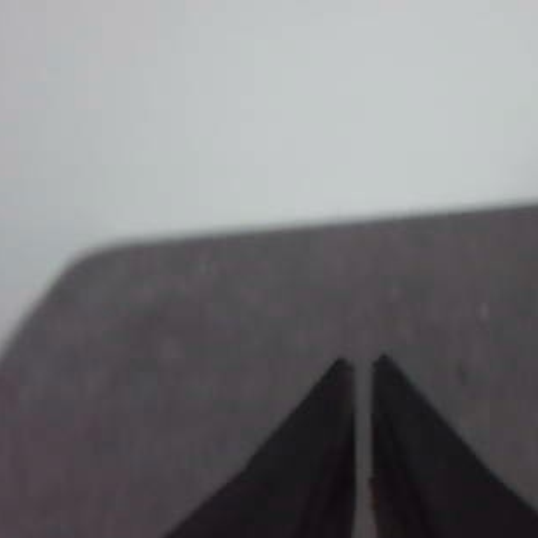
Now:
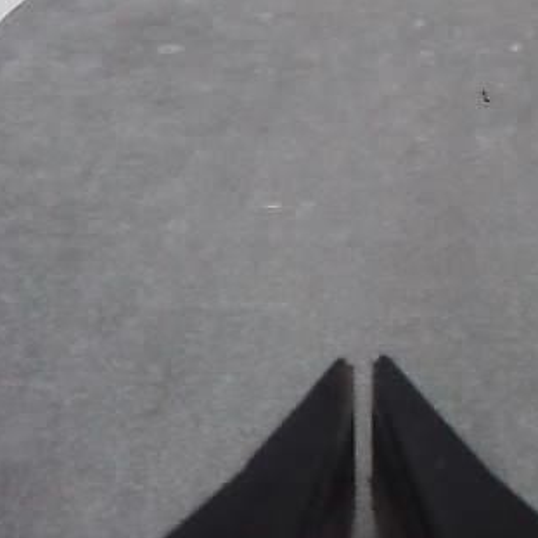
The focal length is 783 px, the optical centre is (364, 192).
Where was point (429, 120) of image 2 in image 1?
hidden
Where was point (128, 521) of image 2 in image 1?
out of view
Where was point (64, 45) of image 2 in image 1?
[73, 362]
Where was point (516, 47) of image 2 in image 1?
[483, 313]
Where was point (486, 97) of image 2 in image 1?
[462, 378]
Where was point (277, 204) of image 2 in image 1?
hidden
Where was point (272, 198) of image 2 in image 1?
hidden
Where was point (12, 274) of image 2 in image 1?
out of view
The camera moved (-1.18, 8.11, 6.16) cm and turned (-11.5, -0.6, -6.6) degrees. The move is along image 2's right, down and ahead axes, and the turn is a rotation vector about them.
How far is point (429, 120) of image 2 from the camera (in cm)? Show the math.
In image 1: hidden, so can't triangulate
Depth ≈ 44.7 cm
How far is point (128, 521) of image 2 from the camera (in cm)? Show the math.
In image 1: out of view, so can't triangulate
Depth ≈ 23.2 cm
